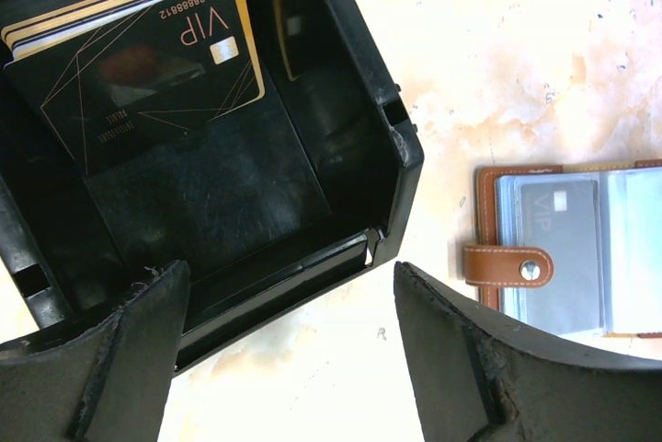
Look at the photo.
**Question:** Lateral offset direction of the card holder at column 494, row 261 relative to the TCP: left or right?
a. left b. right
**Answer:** b

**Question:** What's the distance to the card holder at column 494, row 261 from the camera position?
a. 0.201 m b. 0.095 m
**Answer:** a

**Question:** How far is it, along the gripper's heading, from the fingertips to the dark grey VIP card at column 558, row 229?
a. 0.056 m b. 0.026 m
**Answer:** a

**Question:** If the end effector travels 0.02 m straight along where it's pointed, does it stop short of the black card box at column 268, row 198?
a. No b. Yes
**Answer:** b

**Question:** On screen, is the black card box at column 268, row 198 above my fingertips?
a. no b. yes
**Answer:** b

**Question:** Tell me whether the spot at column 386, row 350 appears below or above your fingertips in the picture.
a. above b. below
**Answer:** b

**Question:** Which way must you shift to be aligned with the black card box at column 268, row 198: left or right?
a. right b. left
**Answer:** b

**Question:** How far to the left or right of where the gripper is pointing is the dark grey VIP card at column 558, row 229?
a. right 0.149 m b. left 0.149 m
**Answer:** a

